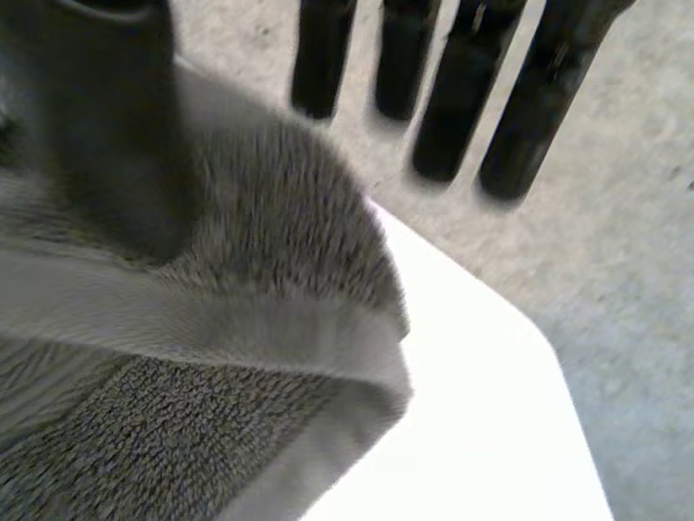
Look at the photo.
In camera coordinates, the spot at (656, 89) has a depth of 49 cm.
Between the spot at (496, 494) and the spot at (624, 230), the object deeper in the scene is the spot at (624, 230).
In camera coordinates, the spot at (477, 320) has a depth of 51 cm.
